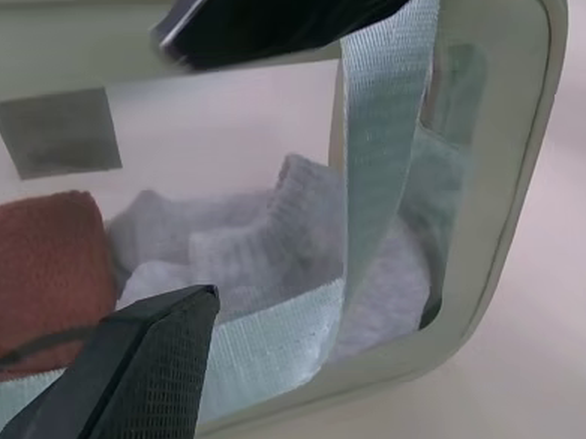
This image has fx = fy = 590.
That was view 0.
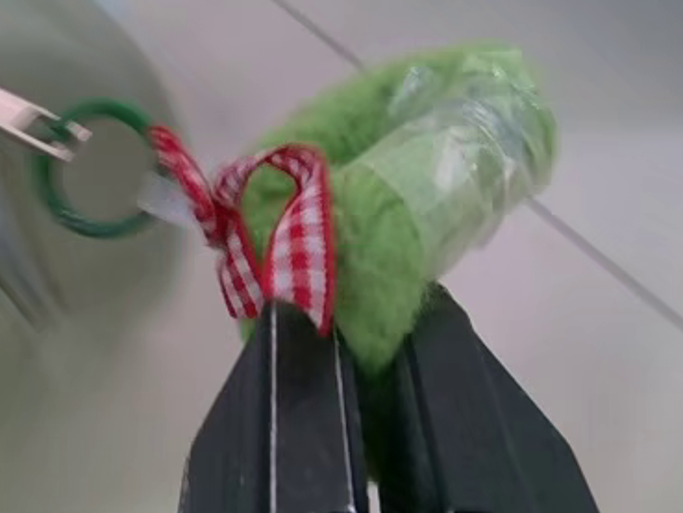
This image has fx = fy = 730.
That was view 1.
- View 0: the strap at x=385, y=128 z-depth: 133mm
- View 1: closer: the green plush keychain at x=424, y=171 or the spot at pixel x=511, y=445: the spot at pixel x=511, y=445
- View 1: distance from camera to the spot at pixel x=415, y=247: 78mm
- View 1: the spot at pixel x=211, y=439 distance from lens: 65mm
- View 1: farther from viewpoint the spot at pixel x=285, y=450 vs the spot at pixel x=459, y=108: the spot at pixel x=459, y=108
